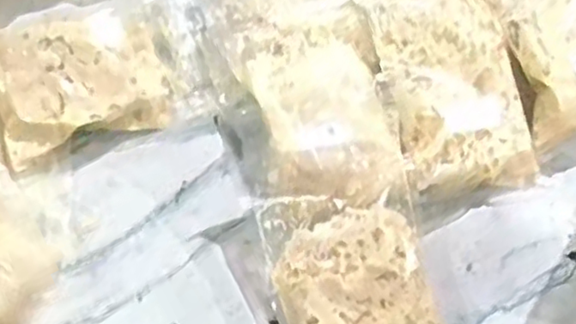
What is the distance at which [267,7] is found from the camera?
589 mm

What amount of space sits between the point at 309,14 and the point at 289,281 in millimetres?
230

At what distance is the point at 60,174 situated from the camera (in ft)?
1.897

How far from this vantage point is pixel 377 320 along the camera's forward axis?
51.6cm

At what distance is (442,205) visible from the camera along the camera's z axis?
571 millimetres

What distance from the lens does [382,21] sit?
58.4 centimetres

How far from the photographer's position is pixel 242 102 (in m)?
0.600

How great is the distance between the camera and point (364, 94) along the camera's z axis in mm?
567

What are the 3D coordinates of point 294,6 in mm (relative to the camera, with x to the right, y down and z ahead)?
(6, -135, 589)

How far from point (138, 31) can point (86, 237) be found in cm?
19.2

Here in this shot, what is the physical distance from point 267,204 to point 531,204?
0.742 feet

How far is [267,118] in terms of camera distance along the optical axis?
1.809 feet

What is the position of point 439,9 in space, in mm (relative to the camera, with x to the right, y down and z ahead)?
(131, -132, 582)

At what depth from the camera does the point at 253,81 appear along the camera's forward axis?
22.30 inches

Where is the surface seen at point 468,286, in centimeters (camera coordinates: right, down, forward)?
(15.2, 10.5, 56.5)

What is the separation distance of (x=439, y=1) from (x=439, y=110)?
100 millimetres

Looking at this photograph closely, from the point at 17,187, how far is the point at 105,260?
96mm

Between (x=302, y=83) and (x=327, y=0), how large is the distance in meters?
0.079
